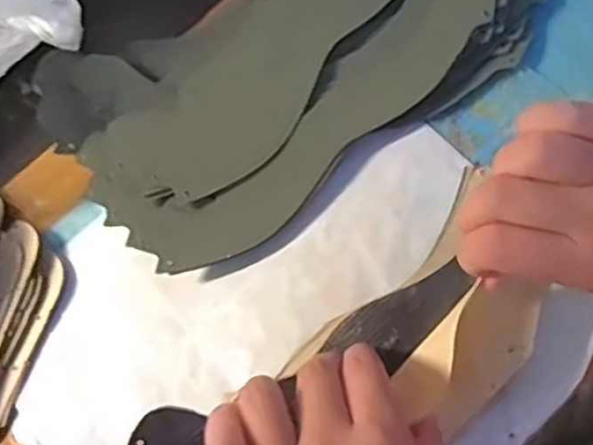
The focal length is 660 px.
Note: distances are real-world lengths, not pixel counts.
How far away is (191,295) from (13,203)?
12.4 centimetres

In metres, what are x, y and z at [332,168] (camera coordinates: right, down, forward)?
(0.022, -0.030, 0.393)

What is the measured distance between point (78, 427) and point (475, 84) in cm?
29.1

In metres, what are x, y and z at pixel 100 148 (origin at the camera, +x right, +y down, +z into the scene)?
(-0.099, -0.036, 0.375)

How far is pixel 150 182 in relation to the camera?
371 millimetres

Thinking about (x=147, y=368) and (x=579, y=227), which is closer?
(x=579, y=227)

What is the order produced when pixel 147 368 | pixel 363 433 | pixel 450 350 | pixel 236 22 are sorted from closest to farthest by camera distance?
pixel 363 433 < pixel 450 350 < pixel 147 368 < pixel 236 22

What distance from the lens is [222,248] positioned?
14.83 inches

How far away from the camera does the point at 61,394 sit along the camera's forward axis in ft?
1.22

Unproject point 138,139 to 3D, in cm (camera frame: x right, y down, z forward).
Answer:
(-8.0, -4.1, 37.4)

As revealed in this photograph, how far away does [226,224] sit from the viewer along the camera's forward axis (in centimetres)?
37.9

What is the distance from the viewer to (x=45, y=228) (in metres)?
0.42

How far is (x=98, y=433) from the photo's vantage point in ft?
1.17

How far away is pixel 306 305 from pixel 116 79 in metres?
0.15

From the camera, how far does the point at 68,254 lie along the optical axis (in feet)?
1.34

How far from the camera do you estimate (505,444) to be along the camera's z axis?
31.9 centimetres

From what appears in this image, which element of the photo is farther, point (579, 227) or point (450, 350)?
point (450, 350)

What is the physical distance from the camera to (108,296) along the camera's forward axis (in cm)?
39.3

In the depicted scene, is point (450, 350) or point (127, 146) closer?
point (450, 350)

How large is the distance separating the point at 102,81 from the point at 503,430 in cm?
27.6

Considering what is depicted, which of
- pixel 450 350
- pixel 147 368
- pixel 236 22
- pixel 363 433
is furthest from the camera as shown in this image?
pixel 236 22

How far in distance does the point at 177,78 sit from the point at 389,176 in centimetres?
12.6

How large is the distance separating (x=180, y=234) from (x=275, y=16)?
140mm
